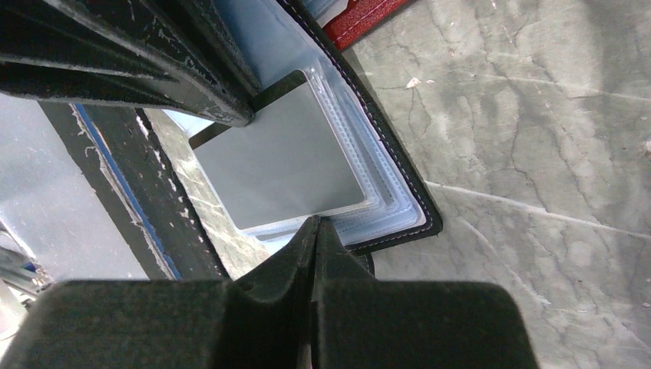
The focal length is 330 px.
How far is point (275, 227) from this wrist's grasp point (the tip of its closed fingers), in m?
0.026

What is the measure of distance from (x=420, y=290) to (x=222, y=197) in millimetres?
152

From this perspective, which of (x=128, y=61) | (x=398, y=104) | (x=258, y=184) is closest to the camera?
(x=128, y=61)

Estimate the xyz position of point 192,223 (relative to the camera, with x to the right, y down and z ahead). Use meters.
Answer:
(-0.096, 0.028, 0.230)

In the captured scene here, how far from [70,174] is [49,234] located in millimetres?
200

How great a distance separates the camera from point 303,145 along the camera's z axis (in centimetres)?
13.4

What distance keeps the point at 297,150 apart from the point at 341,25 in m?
0.049

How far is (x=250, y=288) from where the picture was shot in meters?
0.072

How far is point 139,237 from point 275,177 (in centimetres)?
19.4

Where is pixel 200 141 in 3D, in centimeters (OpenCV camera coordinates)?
(-6.2, -2.0, 15.7)

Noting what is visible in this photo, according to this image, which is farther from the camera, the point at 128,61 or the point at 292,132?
the point at 292,132

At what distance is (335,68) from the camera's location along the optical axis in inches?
4.62

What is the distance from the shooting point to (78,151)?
0.846 feet

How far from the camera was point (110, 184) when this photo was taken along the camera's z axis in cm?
25.7

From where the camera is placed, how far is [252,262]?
0.216 m

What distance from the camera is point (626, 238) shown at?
102 mm

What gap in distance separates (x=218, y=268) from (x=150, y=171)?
83 millimetres

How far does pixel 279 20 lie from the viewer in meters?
0.116

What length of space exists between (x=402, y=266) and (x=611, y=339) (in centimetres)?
7.9

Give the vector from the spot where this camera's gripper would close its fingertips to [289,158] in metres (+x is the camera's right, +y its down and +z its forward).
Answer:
(-0.012, -0.029, -0.010)

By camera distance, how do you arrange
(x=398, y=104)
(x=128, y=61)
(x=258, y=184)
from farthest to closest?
(x=258, y=184)
(x=398, y=104)
(x=128, y=61)

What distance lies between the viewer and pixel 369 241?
14.4 cm

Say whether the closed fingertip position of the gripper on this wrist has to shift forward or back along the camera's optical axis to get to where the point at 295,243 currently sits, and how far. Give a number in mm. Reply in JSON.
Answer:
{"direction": "back", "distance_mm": 41}

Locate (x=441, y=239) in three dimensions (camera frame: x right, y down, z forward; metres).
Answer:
(0.045, 0.023, 0.136)

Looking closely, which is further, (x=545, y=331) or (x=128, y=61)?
(x=545, y=331)

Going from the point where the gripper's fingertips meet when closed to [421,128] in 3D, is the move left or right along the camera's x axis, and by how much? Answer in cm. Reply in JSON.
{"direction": "right", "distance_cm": 3.8}

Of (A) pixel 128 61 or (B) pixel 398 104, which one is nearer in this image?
(A) pixel 128 61
